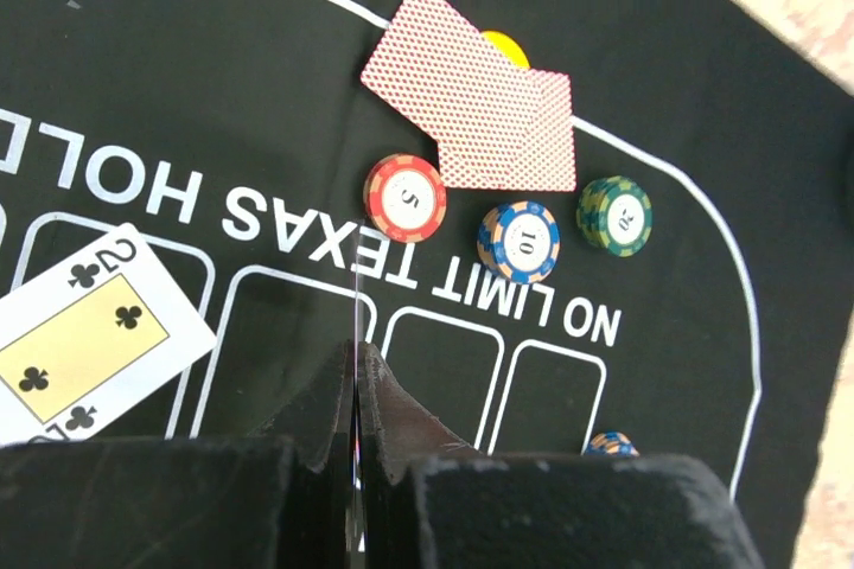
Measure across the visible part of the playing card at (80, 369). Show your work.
Actual span ≈ 6.3 cm
Edges: (26, 283), (112, 420)
Span in the image = sqrt((112 - 26)^2 + (420 - 283)^2) = 162 px
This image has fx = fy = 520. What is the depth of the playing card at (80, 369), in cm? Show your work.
Distance = focal length * actual span / span in the image = 520 * 6.3 / 162 = 20.2 cm
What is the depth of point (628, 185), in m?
0.278
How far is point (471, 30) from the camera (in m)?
0.251
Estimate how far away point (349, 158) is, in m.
0.238
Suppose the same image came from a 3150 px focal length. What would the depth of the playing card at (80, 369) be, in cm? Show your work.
Distance = focal length * actual span / span in the image = 3150 * 6.3 / 162 = 122.5 cm
